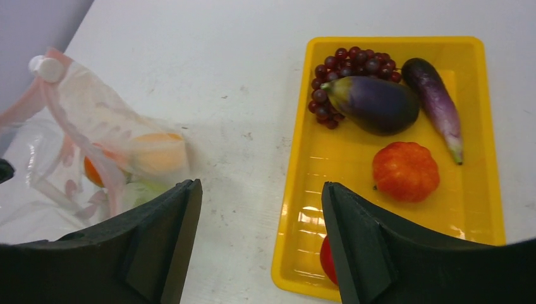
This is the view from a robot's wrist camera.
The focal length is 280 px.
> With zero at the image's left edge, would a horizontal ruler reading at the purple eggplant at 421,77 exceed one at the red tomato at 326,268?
yes
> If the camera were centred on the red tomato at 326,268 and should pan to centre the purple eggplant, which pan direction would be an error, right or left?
left
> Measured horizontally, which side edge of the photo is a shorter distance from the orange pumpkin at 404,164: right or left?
right
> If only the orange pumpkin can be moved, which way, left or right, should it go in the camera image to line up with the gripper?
left
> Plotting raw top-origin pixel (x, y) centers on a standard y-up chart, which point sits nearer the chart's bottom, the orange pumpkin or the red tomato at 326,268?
the orange pumpkin
